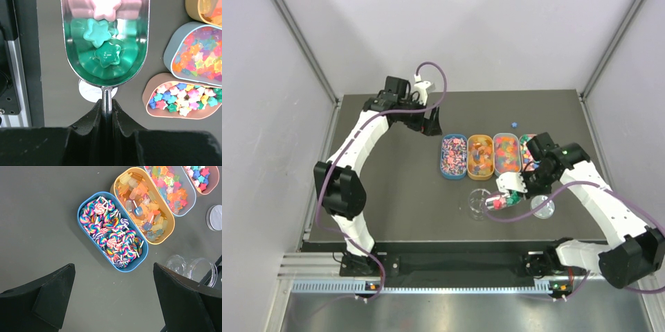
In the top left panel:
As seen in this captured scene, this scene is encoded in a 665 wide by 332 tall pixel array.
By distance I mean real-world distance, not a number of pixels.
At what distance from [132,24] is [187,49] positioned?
8.09 inches

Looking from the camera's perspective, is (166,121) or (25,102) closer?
(25,102)

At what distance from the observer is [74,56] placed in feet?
0.348

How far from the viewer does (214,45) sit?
0.262 metres

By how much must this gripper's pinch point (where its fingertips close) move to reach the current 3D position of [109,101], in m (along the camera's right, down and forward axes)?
(0.002, -0.006, -0.037)

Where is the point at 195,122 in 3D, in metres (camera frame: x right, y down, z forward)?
(0.265, 0.123, 0.424)

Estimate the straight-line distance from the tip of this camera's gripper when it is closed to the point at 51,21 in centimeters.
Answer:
17.2

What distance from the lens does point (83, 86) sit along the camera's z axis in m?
0.289

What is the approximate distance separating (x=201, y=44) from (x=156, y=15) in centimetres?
10.6

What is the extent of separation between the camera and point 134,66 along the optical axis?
0.362 feet

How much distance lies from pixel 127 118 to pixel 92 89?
211mm

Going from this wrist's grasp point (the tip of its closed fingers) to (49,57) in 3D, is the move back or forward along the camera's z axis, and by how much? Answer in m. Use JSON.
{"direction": "forward", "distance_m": 0.108}

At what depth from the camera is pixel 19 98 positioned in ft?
0.987

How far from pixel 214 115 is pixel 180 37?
0.323 m

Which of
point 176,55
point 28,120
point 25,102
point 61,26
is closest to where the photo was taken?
point 61,26

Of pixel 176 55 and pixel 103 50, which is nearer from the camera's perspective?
pixel 103 50

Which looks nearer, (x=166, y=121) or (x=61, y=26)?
(x=61, y=26)

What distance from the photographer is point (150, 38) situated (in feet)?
0.844

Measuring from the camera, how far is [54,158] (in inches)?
1.15

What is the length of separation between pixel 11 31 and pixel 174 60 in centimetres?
29.6

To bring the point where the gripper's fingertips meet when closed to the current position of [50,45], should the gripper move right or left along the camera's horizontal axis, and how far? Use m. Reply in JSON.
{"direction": "left", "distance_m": 0.106}

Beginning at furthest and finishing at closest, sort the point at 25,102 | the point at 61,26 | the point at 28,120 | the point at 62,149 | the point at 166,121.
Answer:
the point at 166,121 → the point at 28,120 → the point at 25,102 → the point at 61,26 → the point at 62,149

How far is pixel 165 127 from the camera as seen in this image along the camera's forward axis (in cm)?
42.0

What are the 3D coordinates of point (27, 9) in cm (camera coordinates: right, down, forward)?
(-13.1, -11.8, 21.3)

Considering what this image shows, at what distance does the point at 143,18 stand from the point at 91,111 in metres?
0.082

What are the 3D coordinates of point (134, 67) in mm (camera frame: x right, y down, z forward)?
(19, -13, 110)

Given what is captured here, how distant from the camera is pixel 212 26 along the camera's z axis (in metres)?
0.213
